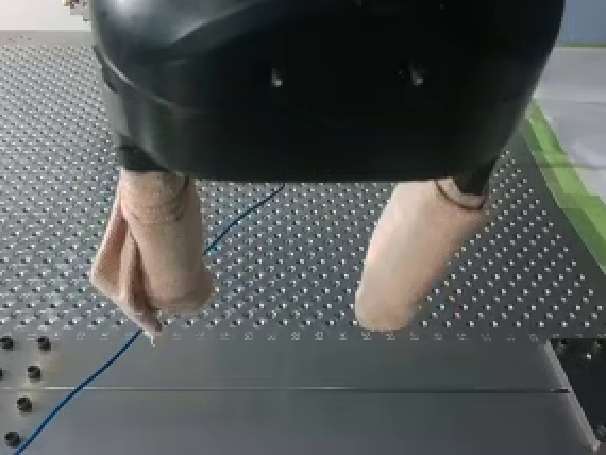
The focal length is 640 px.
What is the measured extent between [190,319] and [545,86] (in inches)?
26.23

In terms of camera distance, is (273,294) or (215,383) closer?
(215,383)

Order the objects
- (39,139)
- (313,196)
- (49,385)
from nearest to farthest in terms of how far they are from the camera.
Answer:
(49,385), (313,196), (39,139)

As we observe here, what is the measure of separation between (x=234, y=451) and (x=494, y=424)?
185 mm

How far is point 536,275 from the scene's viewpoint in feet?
1.96

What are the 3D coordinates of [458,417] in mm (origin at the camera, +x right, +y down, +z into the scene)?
(110, 136, 469)

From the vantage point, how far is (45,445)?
42.4 cm

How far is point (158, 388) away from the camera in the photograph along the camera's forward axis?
46.8 centimetres

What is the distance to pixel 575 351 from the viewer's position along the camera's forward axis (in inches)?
20.52

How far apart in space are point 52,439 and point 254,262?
23.3cm

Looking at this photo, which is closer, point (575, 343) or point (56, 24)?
point (575, 343)

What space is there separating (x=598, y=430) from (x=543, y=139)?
438 mm

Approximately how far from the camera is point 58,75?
88.7 centimetres

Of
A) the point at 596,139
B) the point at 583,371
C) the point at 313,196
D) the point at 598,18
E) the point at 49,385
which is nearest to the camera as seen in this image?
the point at 49,385

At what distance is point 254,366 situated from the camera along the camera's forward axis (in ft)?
1.61

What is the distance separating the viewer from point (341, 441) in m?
0.45

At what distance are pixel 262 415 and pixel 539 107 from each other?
625 millimetres

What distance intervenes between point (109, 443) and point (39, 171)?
1.209 ft

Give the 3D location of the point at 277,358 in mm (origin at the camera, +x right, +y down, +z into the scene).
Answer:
(-20, 102, 500)

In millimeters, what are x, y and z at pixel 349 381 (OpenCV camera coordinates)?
(35, 116, 486)

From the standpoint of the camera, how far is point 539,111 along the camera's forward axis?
0.88 metres

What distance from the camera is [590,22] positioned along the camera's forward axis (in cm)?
115.7

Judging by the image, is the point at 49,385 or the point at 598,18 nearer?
the point at 49,385
